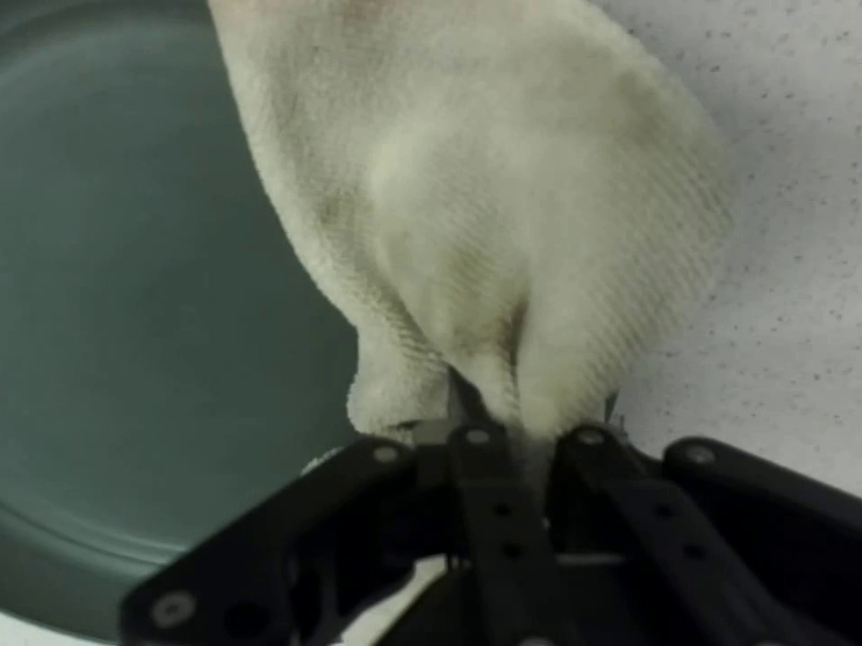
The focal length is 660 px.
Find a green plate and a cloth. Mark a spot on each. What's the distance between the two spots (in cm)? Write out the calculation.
Green plate: pixel (74, 344), depth ≈ 21.5 cm
Cloth: pixel (488, 149), depth ≈ 15.3 cm
Difference in the image plane ≈ 13.3 cm
Depth difference = 21.5 − 15.3 = 6.2 cm
Distance = √(difference in the image plane² + depth difference²) = √(13.3² + 6.2²) = 14.7 cm
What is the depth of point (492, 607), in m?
0.076
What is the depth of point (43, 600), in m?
0.256
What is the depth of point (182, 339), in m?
0.214
